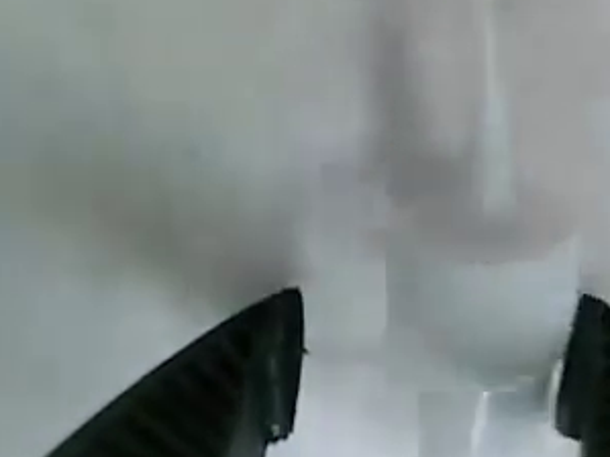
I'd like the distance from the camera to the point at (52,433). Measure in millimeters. Around 134 millimeters.
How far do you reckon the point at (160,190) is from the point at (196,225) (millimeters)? 7 millimeters
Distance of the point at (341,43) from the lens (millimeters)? Maybe 113 millimeters.
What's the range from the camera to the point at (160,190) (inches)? That's 4.8 inches.
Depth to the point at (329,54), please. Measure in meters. 0.114 meters, roughly.
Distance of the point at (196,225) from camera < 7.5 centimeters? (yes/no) no
